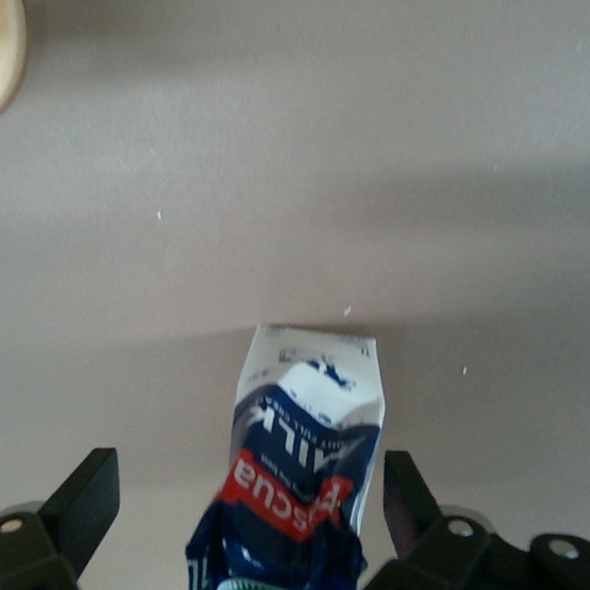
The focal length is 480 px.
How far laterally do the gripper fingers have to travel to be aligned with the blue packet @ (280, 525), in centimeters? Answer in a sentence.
The TCP must translate sideways to align with the blue packet @ (280, 525), by 1.0 cm to the right.
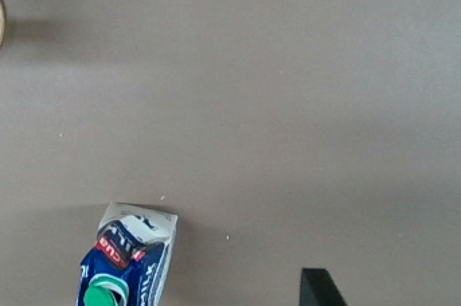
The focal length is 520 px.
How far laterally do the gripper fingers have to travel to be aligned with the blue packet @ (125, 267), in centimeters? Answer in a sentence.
The TCP must translate sideways to align with the blue packet @ (125, 267), by 3.1 cm to the left.
